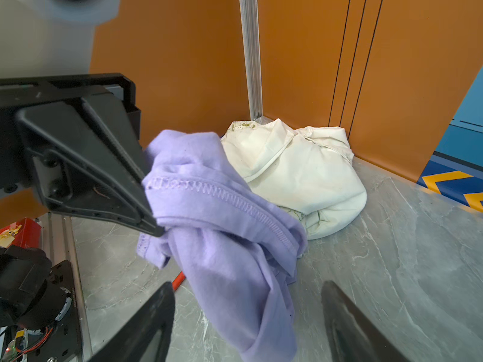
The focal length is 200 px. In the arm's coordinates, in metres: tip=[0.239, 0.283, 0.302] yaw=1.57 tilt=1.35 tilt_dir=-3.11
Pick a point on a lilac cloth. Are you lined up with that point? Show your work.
Lilac cloth: at (235, 243)
Where the gripper would land if lowered straight down: (251, 313)
Error right in the image ≈ -0.005 m
Error up in the image ≈ 0.025 m
Image right, in the arm's axes = (cos(yaw), sin(yaw)) = (cos(1.57), sin(1.57)) = (0.001, 1.000)
Image up, in the arm's axes = (-sin(yaw), cos(yaw)) = (-1.000, 0.001)
Move = error right × image right + error up × image up = -0.005 × (0.001, 1.000) + 0.025 × (-1.000, 0.001) = (-0.025, -0.005) m
Target = tip + move = (0.239, 0.283) + (-0.025, -0.005) = (0.214, 0.278) m
Distance to move = √((-0.025)² + (-0.005)²) = 0.025 m
Lined up (within 0.02 m)? 0.025 ≥ 0.02, so no
